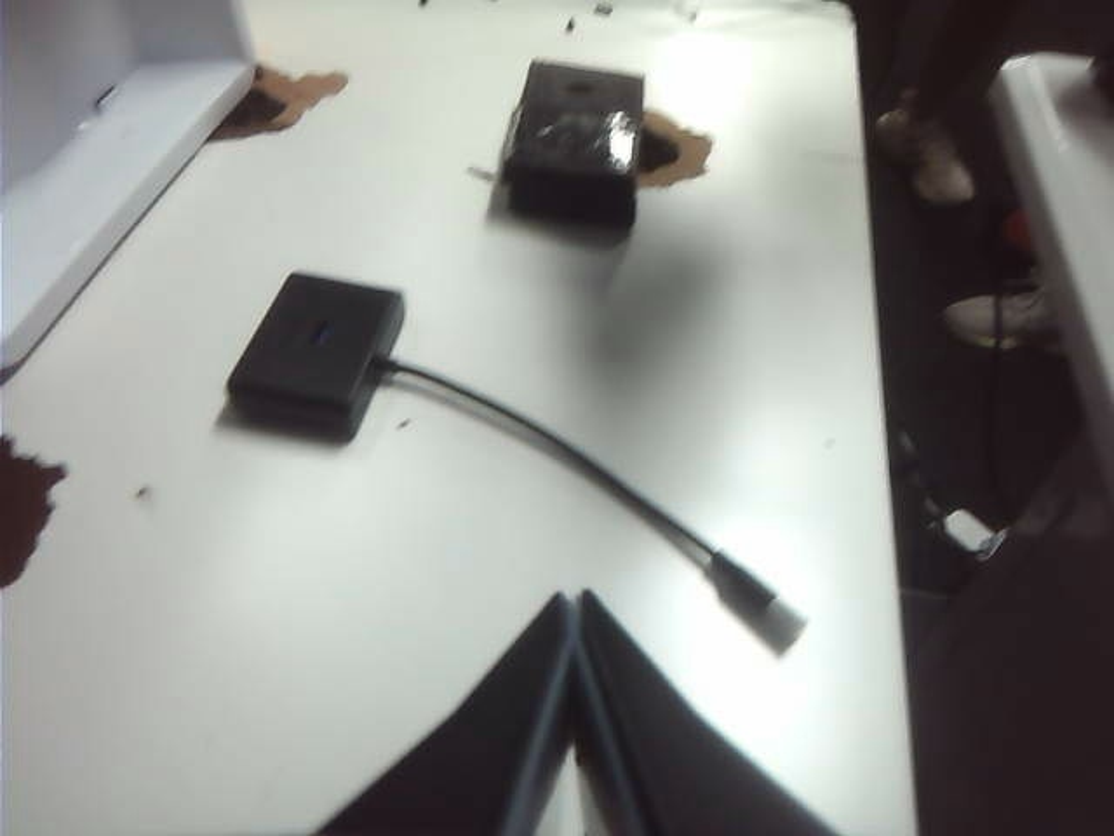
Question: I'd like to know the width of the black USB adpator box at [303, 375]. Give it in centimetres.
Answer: 5.3

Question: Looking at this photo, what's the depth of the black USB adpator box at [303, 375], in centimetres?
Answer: 31.4

